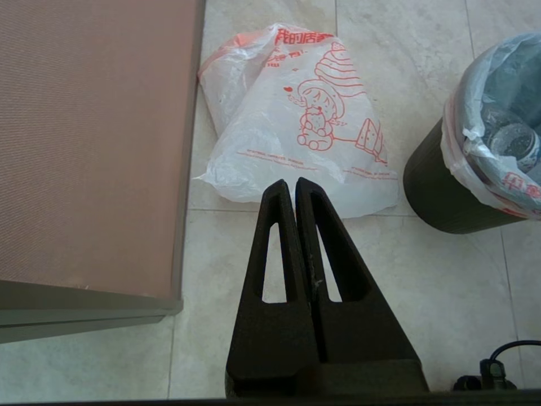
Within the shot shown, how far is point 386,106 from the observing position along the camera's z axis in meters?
0.809

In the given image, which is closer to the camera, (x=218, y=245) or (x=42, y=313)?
(x=42, y=313)

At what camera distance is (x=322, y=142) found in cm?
63.4

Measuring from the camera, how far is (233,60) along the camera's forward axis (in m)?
0.691

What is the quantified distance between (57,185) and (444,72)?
2.794 ft

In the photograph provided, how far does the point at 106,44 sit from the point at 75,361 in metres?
0.535

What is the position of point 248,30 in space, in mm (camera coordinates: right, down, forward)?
(-53, -403, 864)

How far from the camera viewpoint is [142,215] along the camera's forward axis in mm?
448

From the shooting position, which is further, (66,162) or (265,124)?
(265,124)

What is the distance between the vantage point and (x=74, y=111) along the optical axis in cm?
28.2

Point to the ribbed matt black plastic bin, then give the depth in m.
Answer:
(433, 189), 0.621 m

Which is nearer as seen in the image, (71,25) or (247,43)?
(71,25)

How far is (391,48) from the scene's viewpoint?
866 mm

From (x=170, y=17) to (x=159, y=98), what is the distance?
0.465ft

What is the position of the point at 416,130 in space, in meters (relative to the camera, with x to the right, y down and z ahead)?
(0.309, -0.154, 0.791)

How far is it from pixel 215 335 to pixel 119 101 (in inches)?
16.98

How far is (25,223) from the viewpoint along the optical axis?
0.230 metres

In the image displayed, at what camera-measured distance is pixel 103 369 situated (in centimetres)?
61.4
